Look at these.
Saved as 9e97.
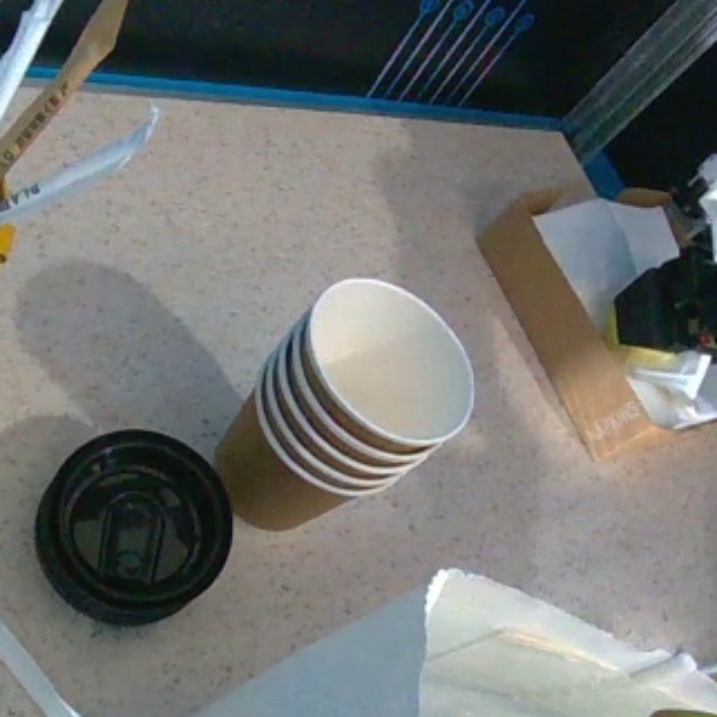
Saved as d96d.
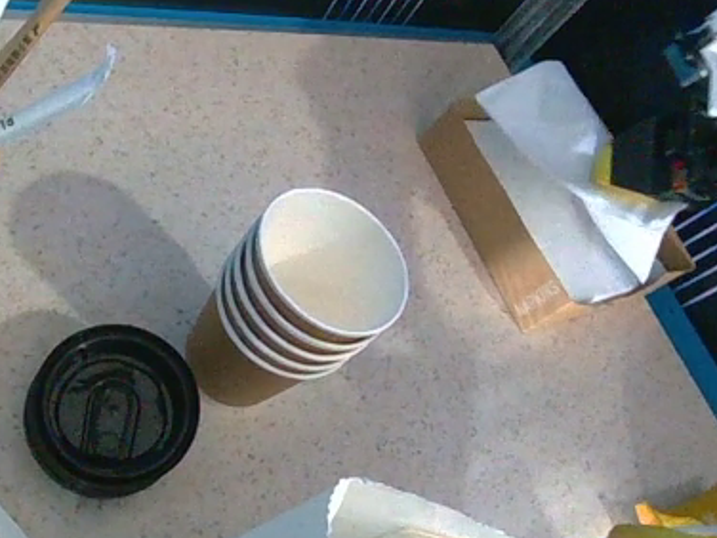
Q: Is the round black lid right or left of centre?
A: Left
